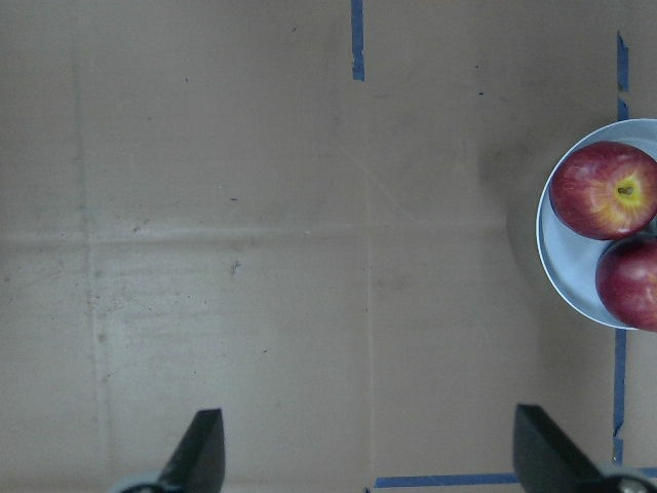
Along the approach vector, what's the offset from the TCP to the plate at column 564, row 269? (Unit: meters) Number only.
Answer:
0.272
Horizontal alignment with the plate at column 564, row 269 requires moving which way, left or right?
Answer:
right
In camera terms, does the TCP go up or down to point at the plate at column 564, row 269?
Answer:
up
